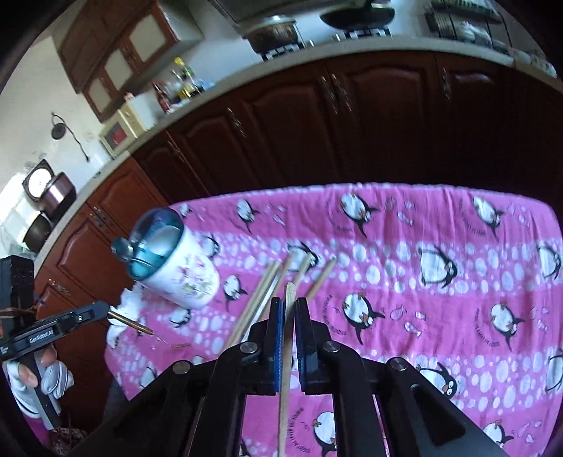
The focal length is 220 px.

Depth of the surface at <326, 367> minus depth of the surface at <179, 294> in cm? -21.7 centimetres
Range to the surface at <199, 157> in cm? 97.3 centimetres
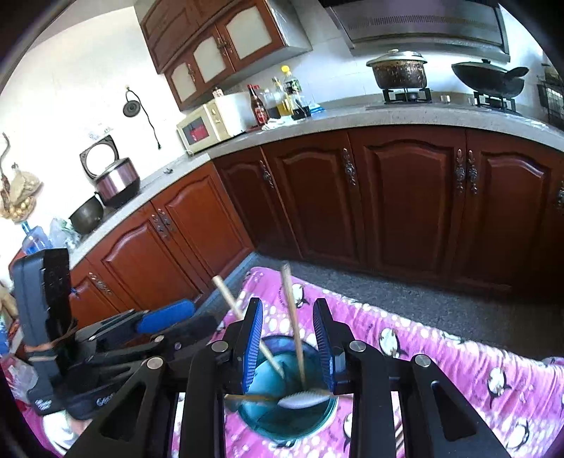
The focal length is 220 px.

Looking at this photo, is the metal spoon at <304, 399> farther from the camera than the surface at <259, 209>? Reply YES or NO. NO
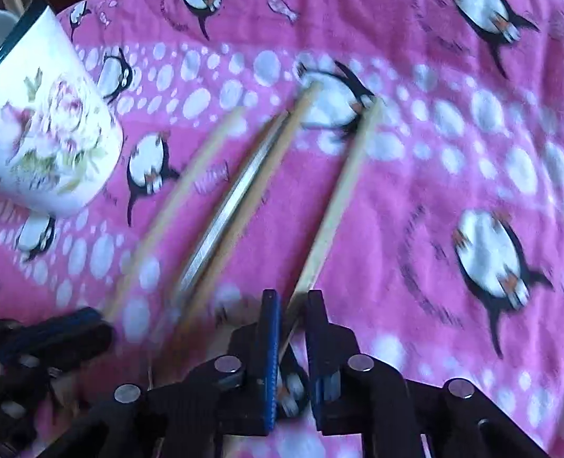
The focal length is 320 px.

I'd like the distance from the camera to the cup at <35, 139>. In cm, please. 13.0 centimetres
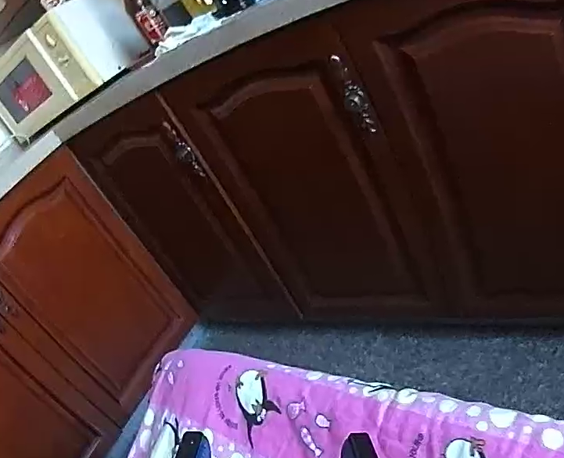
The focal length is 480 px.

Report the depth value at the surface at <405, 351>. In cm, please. 108.3 centimetres
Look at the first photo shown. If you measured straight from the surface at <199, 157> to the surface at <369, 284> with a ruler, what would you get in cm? 103.4 centimetres
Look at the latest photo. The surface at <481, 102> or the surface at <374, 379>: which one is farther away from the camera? The surface at <374, 379>
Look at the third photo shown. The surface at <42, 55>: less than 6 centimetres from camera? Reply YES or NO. NO
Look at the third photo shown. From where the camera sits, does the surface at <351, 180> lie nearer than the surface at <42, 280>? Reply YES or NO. YES
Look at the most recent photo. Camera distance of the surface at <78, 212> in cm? 117.1 centimetres
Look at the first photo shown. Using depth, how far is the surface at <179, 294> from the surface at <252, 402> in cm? 18.3 centimetres
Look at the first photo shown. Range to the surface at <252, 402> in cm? 20.5 centimetres
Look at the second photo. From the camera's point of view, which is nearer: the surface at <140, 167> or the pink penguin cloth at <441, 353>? The pink penguin cloth at <441, 353>
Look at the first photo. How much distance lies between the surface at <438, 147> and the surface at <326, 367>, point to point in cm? 93.3 centimetres
